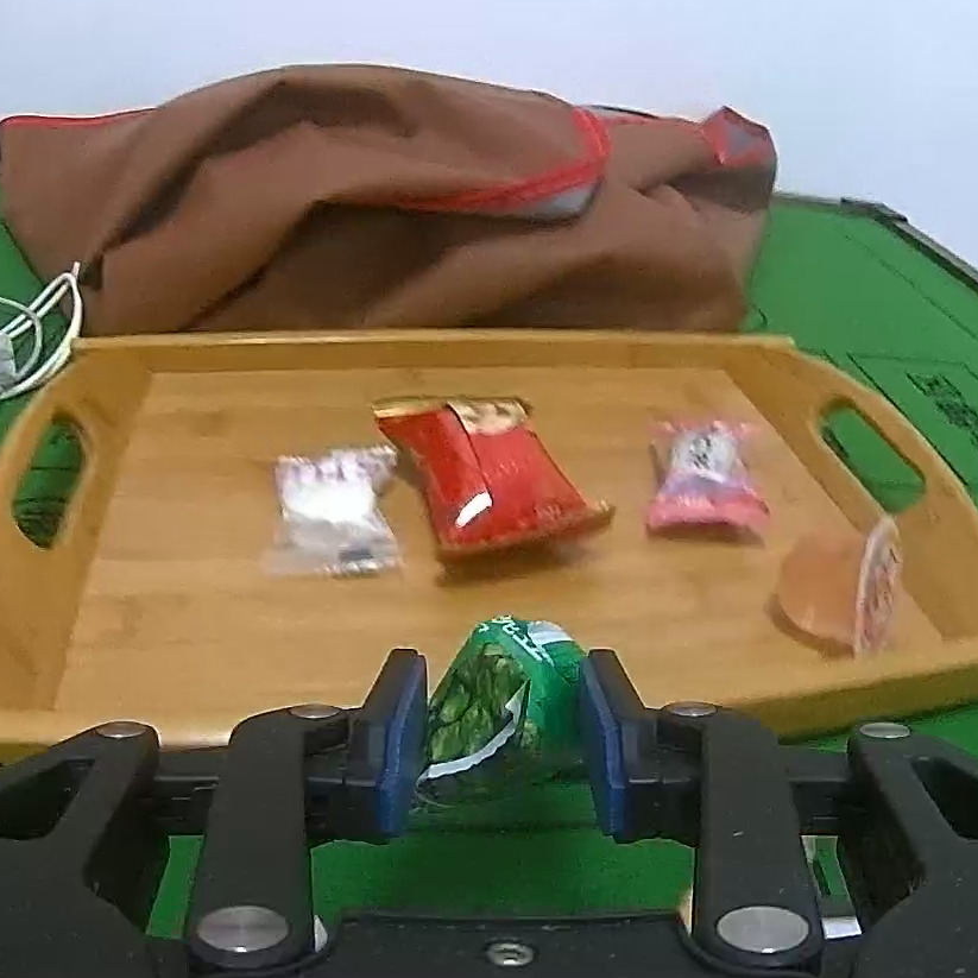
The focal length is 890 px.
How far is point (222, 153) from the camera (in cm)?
42.7
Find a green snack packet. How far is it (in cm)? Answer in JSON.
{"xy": [503, 724], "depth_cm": 14.1}
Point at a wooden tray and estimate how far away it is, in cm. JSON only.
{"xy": [146, 611], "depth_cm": 27.2}
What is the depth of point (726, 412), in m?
0.430
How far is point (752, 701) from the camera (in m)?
0.240
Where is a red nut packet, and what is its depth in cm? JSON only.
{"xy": [497, 487], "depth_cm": 30.2}
